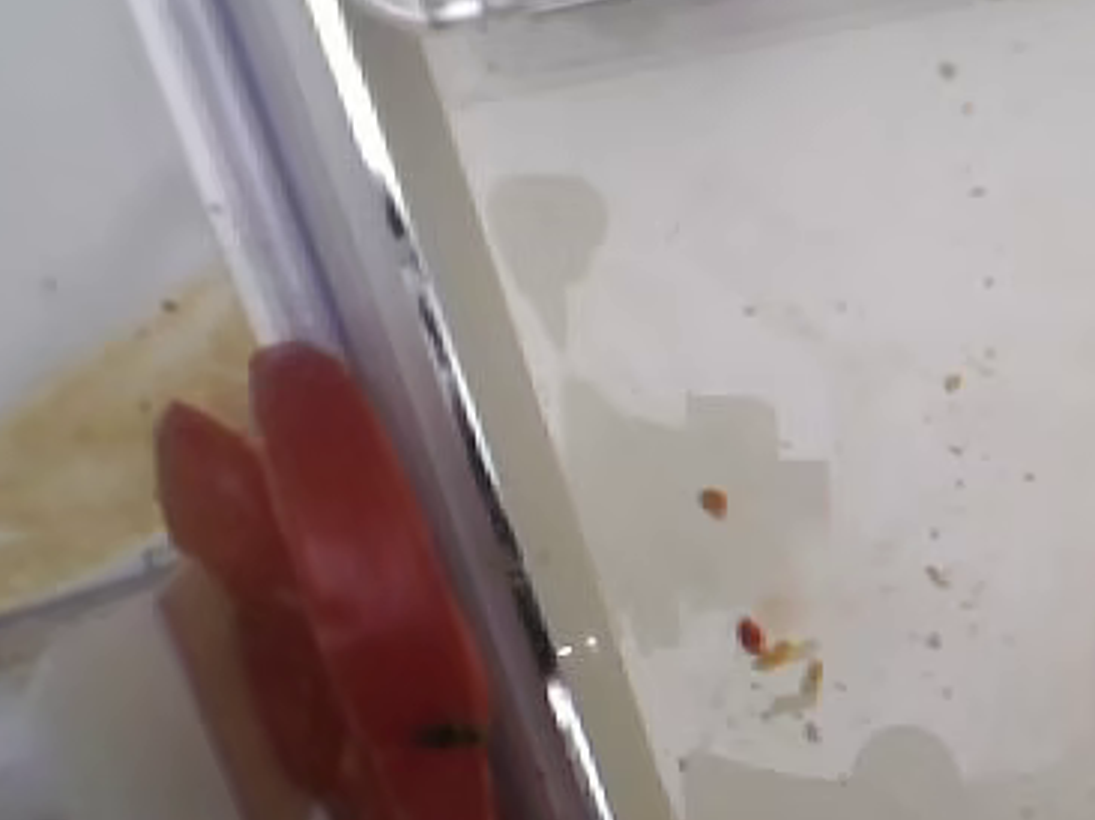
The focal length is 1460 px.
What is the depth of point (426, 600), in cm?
15.4
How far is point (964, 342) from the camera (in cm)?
20.6
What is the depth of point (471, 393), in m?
0.198
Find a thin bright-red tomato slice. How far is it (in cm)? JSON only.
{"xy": [402, 662], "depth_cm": 15.5}
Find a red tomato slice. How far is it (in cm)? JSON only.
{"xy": [210, 474], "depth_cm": 16.7}
